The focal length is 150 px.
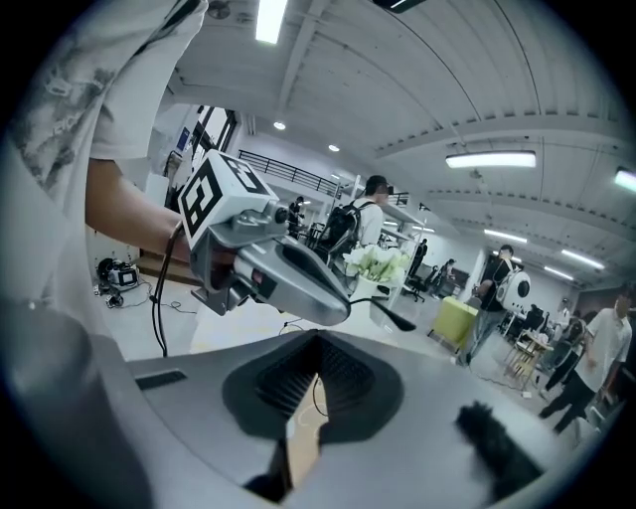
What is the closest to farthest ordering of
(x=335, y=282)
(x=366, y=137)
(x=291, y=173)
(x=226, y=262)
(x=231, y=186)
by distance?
(x=231, y=186), (x=226, y=262), (x=335, y=282), (x=366, y=137), (x=291, y=173)

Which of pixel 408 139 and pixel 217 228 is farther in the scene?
pixel 408 139

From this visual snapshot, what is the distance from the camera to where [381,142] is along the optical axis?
84.40 inches

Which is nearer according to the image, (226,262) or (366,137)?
(226,262)

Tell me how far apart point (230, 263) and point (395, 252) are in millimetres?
383

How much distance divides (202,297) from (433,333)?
309.5 cm

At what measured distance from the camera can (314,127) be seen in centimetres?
225.4

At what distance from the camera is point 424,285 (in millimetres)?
3581

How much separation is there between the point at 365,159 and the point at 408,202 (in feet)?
4.91

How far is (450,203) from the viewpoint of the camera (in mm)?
2875

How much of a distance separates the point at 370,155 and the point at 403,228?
1769mm

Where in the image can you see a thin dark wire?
[314, 399]

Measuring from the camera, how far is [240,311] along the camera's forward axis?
1.289 feet

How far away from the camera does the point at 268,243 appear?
0.14 metres

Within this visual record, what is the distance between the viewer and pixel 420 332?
6.797ft

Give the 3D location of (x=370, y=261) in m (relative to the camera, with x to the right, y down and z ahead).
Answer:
(0.128, 0.022, 0.401)

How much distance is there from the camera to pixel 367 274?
0.41 meters

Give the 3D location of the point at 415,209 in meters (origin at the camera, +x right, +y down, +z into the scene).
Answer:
(2.276, -1.103, 3.259)
